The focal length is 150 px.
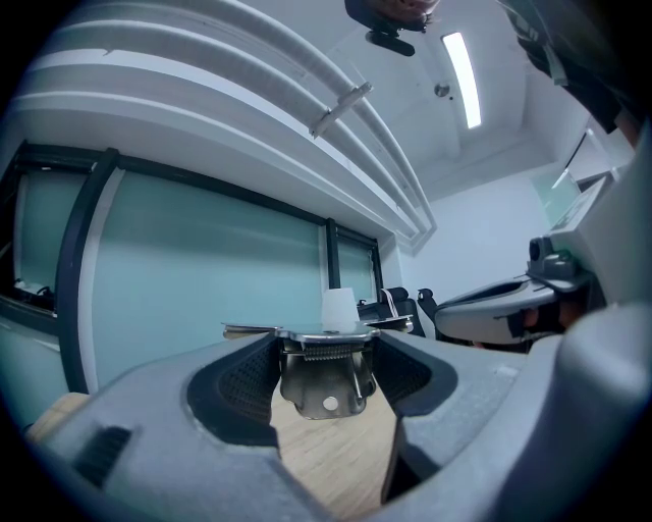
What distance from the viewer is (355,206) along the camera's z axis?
50.40 inches

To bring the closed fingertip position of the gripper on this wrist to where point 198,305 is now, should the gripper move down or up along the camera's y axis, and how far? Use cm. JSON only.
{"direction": "down", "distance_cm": 18.6}

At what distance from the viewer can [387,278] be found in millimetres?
1822

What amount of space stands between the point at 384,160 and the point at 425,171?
1.04 metres

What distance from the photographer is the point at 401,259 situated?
1.86 metres

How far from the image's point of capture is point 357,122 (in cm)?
179.0

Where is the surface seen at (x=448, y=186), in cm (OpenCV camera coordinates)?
(214.3, -128.2, 212.5)

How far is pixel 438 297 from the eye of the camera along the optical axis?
2081 mm

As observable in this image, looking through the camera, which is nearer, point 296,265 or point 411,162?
point 296,265

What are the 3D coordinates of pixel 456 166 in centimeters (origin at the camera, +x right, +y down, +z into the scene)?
(233.2, -165.4, 200.7)

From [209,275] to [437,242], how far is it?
2.91 meters

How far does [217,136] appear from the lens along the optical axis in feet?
1.74

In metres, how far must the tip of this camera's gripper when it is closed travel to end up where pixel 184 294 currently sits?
0.89

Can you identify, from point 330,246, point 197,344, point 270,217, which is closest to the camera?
point 197,344

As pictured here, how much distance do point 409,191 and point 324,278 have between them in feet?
8.38

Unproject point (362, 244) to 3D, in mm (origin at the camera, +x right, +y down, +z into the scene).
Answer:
(433, -182, 1814)

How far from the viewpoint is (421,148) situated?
2045 mm

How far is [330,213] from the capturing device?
130.8 cm

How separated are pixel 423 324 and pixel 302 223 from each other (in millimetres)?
2098

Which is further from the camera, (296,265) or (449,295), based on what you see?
(449,295)

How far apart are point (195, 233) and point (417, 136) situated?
9.942 ft

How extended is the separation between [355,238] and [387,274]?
2.131ft

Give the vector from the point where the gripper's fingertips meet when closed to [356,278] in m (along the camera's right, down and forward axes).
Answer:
(0.314, 0.158, 1.521)

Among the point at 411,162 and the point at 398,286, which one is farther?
the point at 411,162

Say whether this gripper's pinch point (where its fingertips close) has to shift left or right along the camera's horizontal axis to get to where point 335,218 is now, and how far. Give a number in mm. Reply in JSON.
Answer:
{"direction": "right", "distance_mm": 81}

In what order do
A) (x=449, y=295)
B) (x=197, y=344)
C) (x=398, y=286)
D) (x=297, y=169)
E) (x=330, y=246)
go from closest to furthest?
(x=197, y=344)
(x=297, y=169)
(x=330, y=246)
(x=398, y=286)
(x=449, y=295)

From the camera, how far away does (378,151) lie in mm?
2027
